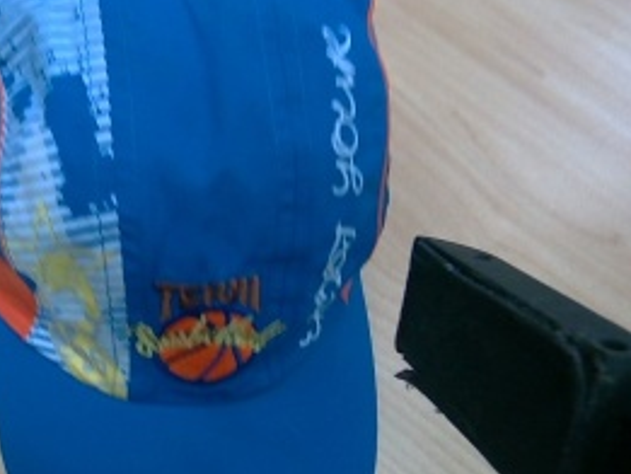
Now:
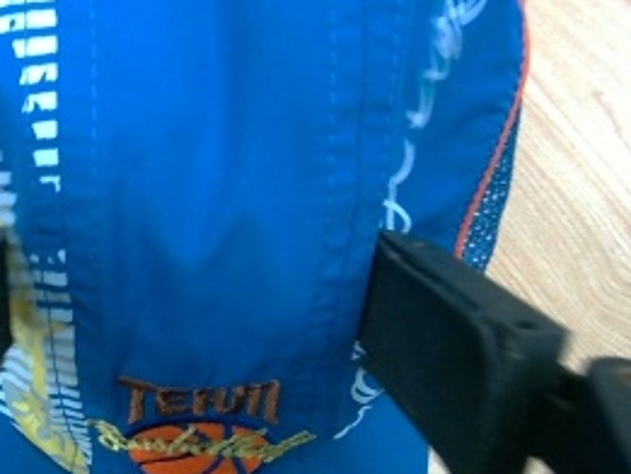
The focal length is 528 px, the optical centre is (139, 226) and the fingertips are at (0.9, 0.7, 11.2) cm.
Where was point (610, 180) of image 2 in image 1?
[472, 170]
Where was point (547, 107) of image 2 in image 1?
[422, 123]
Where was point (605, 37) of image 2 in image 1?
[454, 75]
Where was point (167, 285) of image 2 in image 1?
[185, 209]
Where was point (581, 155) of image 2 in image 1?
[451, 155]
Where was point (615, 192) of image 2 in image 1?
[477, 178]
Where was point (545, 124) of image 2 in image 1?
[423, 136]
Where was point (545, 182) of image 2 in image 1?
[429, 175]
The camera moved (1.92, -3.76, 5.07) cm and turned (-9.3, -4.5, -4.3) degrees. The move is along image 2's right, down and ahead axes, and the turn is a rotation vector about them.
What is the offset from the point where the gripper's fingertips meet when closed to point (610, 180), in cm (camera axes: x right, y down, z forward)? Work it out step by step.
Match in image 1: (472, 170)
Lens distortion: small
With the camera's turn undone = (472, 170) rotated by (9.3, 4.5, 4.3) degrees = (551, 105)
Parallax in y = 105 - 180 = -75 px
Pixels from centre = 105 - 226 = -121 px
Depth = (focal length * move down - pixels from centre * move ahead) / parallax = (528 * (-3.76) - (-121) * 5.07) / (-75) = (-1985.28 - (-613.47)) / (-75) = -1371.81 / (-75) = 18.3 cm
Right of the camera ~ 16.5 cm
Down from the camera ~ -1.6 cm
From the fingertips = (right, down, depth) - fingertips = (16.5, -1.6, 18.3) - (0.9, 0.7, 11.2) = (15.6, -2.3, 7.1) cm
Is that point where the fingertips would close? no
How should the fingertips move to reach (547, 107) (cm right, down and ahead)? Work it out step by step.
Match in image 1: (422, 123)
Lens distortion: small
With the camera's turn undone = (422, 123) rotated by (9.3, 4.5, 4.3) degrees = (503, 49)
Parallax in y = 49 - 107 = -58 px
Pixels from centre = 49 - 226 = -177 px
Depth = (focal length * move down - pixels from centre * move ahead) / parallax = (528 * (-3.76) - (-177) * 5.07) / (-58) = (-1985.28 - (-897.39)) / (-58) = -1087.89 / (-58) = 18.8 cm
Right of the camera ~ 14.7 cm
Down from the camera ~ -4.3 cm
From the fingertips = (right, down, depth) - fingertips = (14.7, -4.3, 18.8) - (0.9, 0.7, 11.2) = (13.8, -5.0, 7.6) cm
Is that point where the fingertips would close? no
